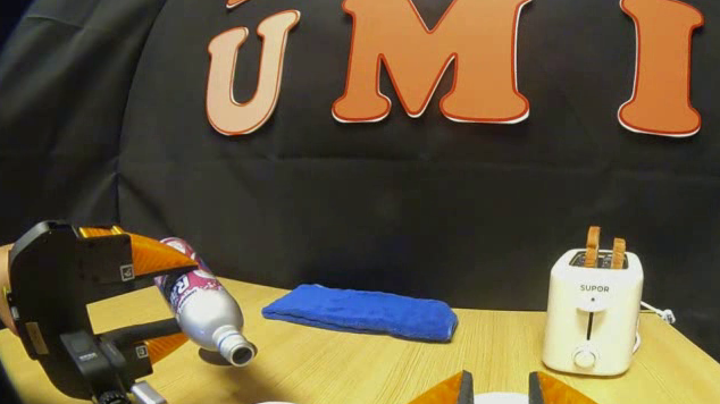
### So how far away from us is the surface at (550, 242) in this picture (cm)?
approx. 57.5 centimetres

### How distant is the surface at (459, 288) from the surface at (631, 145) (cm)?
approx. 44.5 centimetres

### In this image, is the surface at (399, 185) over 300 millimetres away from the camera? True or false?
true

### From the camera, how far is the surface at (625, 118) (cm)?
approx. 46.7 centimetres

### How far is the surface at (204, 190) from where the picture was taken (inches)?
approx. 36.9 inches

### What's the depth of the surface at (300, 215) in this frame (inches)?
approx. 31.5 inches

